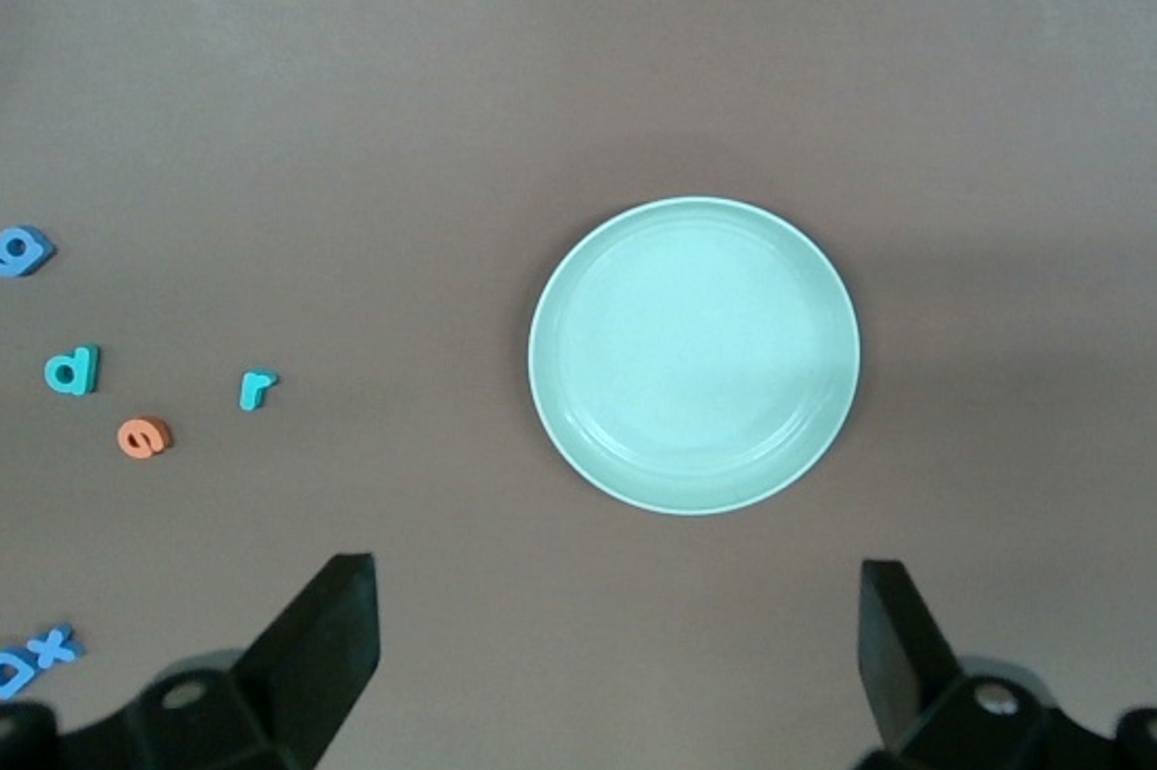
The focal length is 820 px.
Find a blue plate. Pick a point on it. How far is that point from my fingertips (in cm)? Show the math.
Where the fingertips would meet: pixel (626, 578), depth ≈ 16.4 cm
Blue plate: pixel (697, 334), depth ≈ 50.6 cm
Forward = object depth - fingertip depth = 50.6 - 16.4 = 34.2 cm
Right of the fingertips ≈ 2.1 cm
Down from the fingertips ≈ -2.6 cm
Total distance = √(forward² + right² + down²) = √(34.2² + 2.1² + (-2.6)²) = 34.4 cm
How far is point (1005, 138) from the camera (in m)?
0.495
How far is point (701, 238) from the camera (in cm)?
49.2
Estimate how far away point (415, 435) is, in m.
0.517
